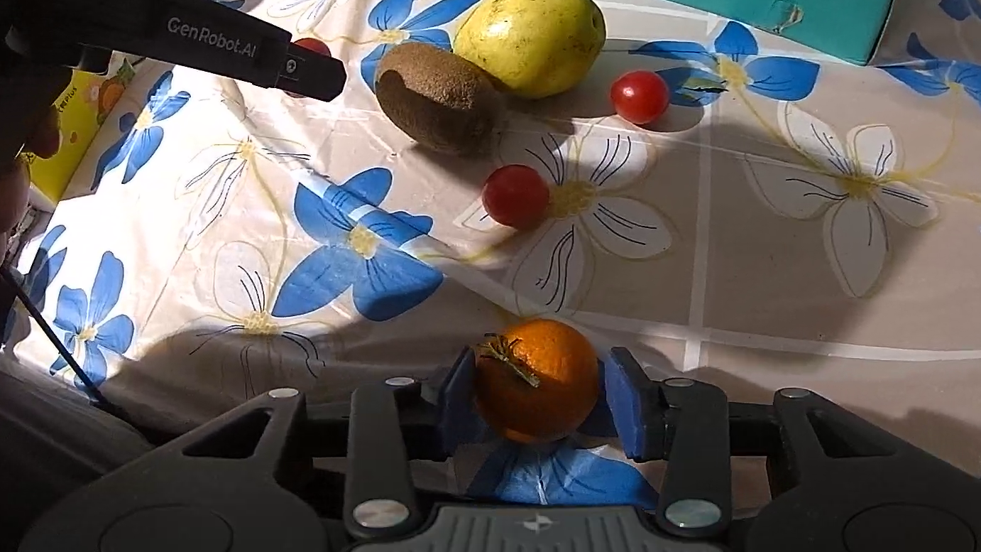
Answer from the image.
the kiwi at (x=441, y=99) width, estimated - 0.043 metres
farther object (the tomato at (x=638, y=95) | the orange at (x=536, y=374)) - The tomato
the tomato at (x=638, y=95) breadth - 0.027 metres
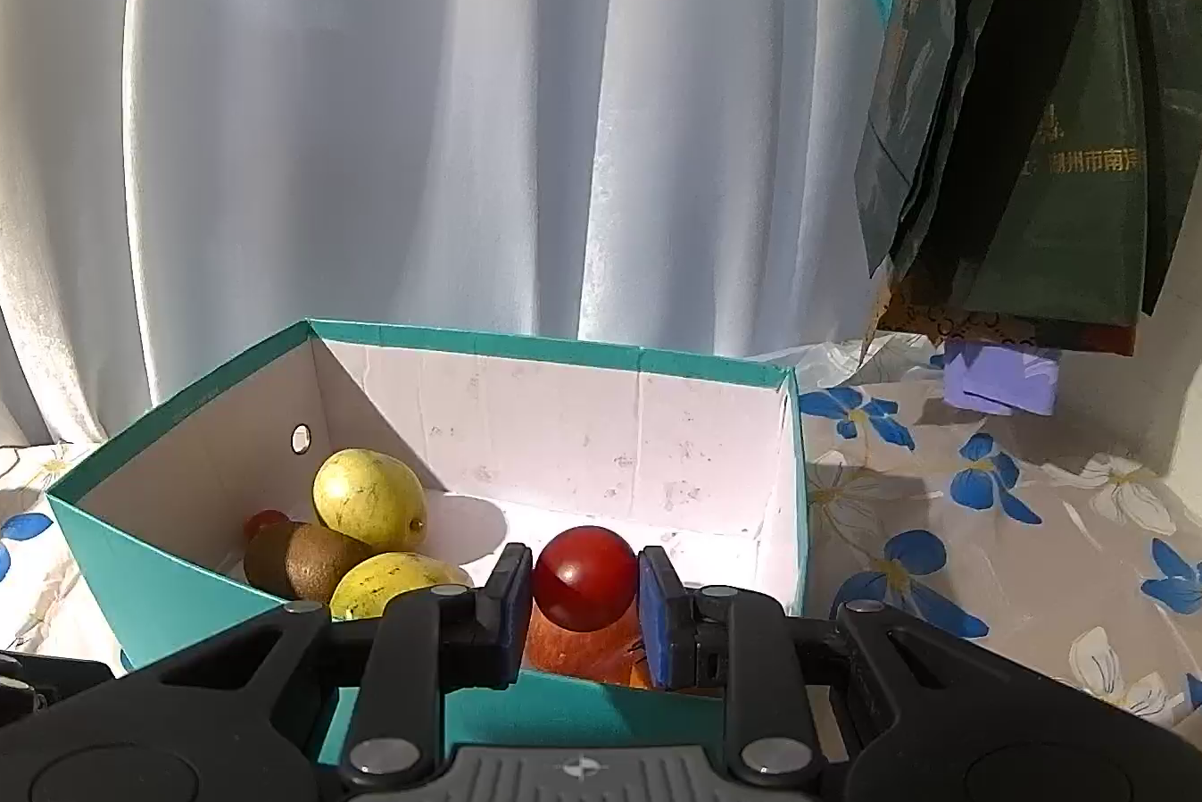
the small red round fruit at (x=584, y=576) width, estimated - 0.023 metres
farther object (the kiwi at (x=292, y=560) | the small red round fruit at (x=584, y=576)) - The kiwi
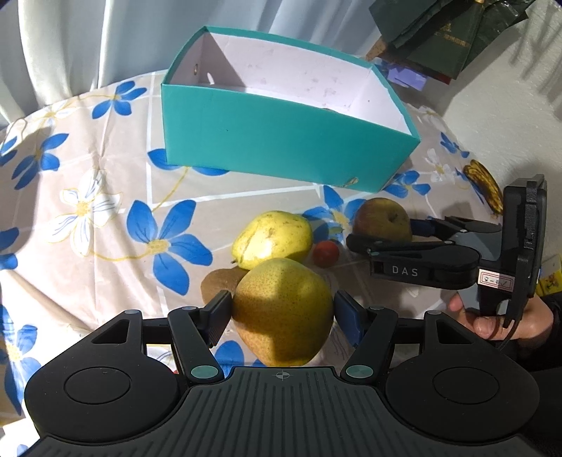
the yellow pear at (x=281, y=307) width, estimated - 0.051 metres
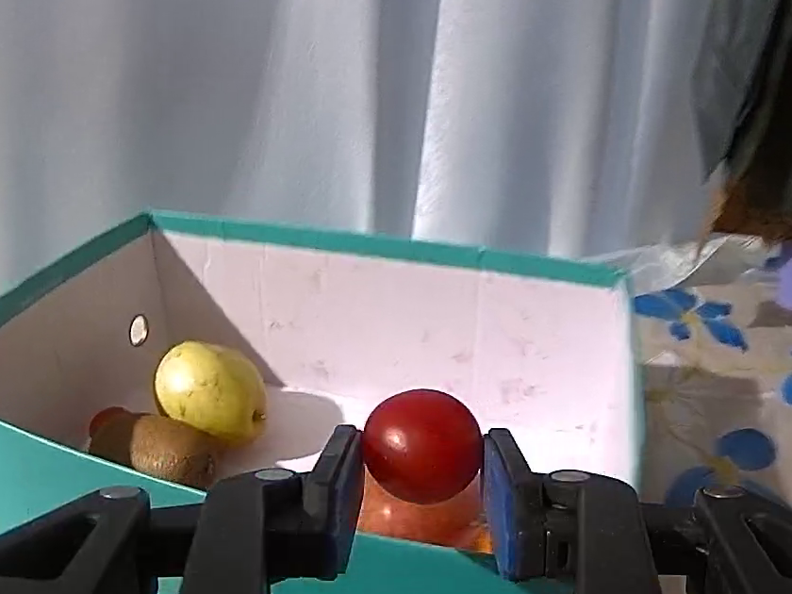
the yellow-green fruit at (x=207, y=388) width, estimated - 0.061 metres
